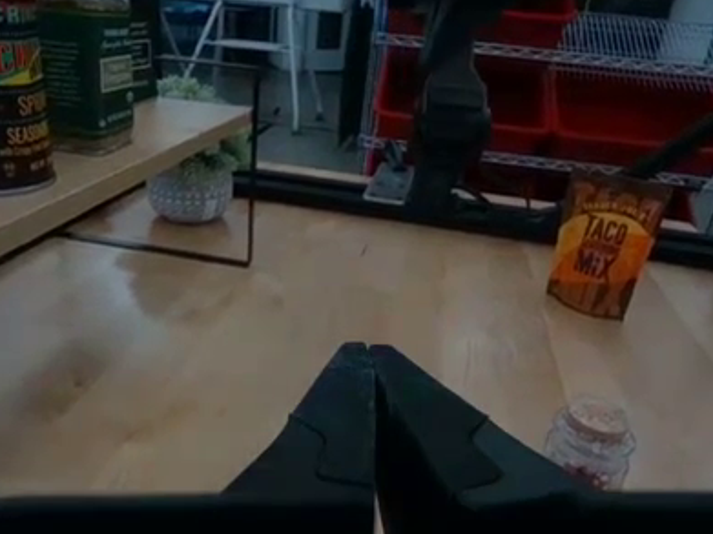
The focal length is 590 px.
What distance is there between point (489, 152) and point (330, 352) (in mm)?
1633

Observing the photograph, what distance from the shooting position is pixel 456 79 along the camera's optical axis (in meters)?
0.649

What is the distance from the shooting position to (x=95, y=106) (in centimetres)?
30.5

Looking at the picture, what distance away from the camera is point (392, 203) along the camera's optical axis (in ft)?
2.381

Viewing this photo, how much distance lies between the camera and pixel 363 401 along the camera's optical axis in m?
0.080

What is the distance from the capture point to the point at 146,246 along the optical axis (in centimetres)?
56.9

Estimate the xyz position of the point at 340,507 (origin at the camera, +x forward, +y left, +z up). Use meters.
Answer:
(0.035, 0.001, -0.014)

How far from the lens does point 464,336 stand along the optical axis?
1.589 ft

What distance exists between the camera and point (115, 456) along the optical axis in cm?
31.5

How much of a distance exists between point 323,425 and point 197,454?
28.0 cm

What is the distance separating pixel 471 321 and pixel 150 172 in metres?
0.296

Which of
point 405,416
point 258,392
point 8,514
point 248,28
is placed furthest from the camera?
point 248,28

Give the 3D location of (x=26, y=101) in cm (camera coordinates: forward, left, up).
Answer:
(24.0, 13.9, 7.0)

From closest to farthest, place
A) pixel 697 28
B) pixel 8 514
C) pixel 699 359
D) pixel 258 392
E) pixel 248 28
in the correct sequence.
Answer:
pixel 8 514, pixel 258 392, pixel 699 359, pixel 697 28, pixel 248 28

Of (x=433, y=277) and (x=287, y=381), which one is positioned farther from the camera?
(x=433, y=277)

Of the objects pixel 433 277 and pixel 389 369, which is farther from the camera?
pixel 433 277

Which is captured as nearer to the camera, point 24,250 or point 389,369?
point 389,369

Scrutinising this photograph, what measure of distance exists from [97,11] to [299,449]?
0.296 m

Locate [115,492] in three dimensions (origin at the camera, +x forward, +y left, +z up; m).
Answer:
(0.293, 0.123, -0.116)

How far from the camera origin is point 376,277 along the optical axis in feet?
1.870

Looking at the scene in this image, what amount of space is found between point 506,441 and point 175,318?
42.0cm

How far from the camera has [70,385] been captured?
366 millimetres

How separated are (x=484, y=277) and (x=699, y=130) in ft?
0.986
